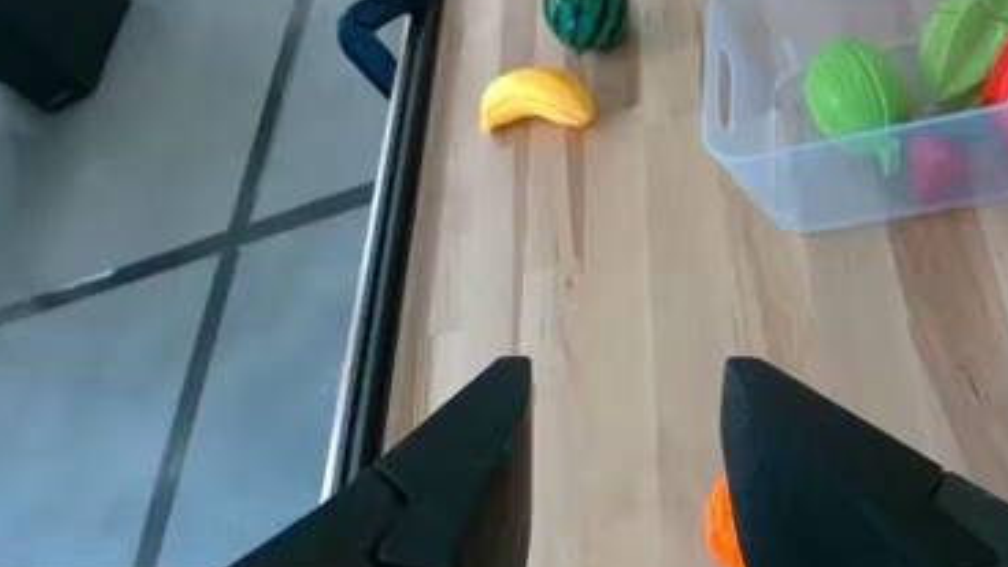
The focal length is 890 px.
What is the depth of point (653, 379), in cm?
48.9
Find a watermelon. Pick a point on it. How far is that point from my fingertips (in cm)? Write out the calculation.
Where the fingertips would meet: at (644, 403), depth ≈ 11.0 cm
Watermelon: at (590, 9), depth ≈ 61.0 cm
Ahead = object depth − fingertip depth = 61.0 − 11.0 = 50.0 cm
Right of the fingertips ≈ 0.9 cm
Down from the fingertips ≈ -18.3 cm
Distance = √(ahead² + right² + down²) = √(50.0² + 0.9² + (-18.3)²) = 53.3 cm
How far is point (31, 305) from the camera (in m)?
2.651
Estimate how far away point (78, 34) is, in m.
3.162
